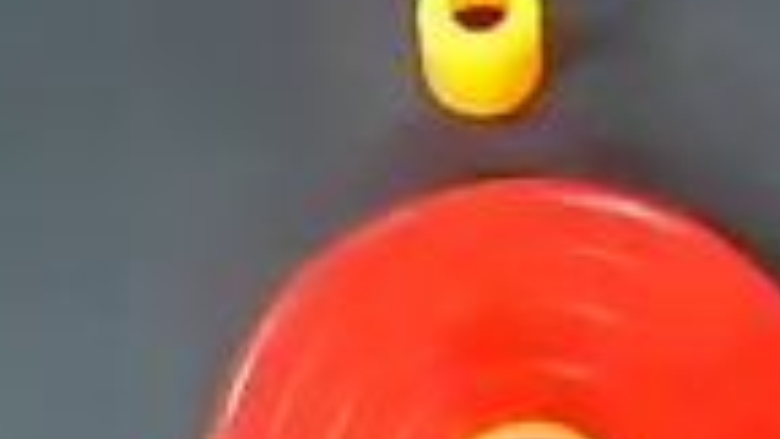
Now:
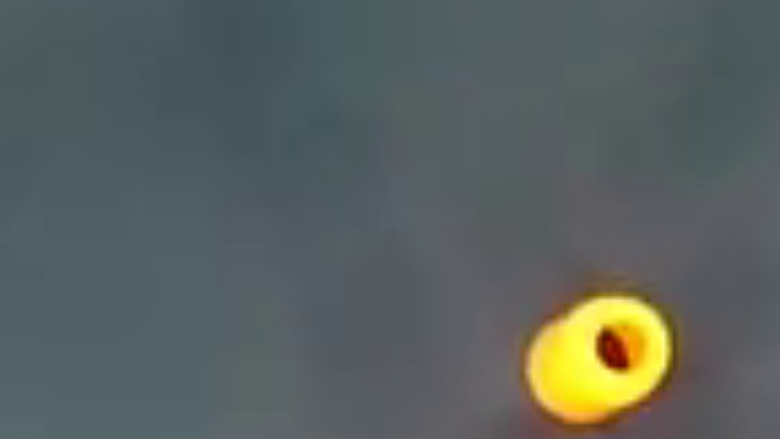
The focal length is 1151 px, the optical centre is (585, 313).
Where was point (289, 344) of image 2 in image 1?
[172, 96]
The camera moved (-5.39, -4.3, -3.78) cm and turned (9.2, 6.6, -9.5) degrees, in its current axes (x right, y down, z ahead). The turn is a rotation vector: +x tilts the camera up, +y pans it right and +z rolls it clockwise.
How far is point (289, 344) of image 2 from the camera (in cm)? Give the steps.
Match in image 1: (172, 96)
Lens distortion: too large to triangulate
Estimated depth ≈ 33.2 cm
